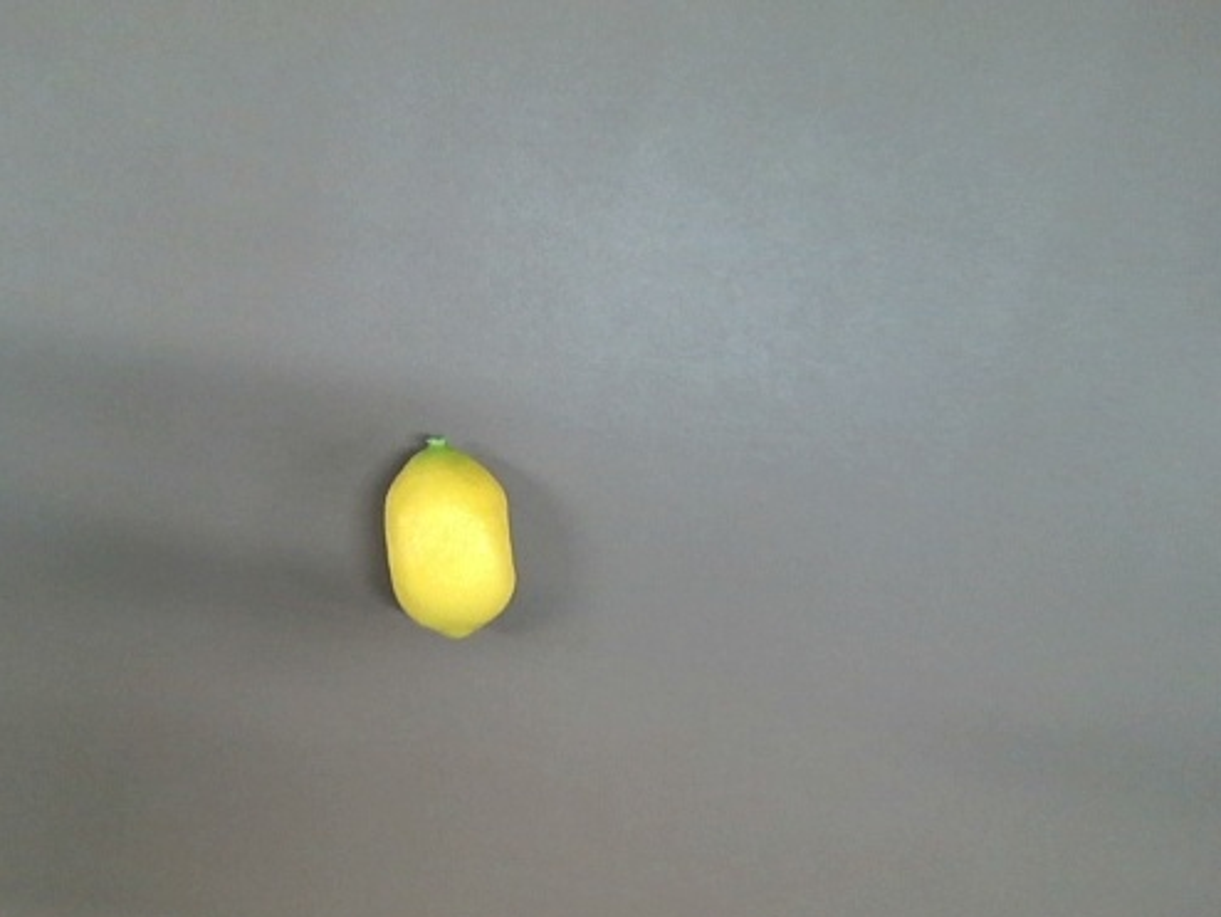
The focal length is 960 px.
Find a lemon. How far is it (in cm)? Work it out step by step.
Pixel: (446, 507)
Edges: (437, 437), (460, 636)
Apparent size = √((460 − 437)² + (636 − 437)²) = 200 px
Actual size ≈ 9.2 cm
Distance from the camera = focal length × actual size / apparent size = 960 × 9.2 / 200 = 44.2 cm
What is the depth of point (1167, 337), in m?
0.446
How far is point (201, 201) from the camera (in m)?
0.434
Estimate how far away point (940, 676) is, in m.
0.489
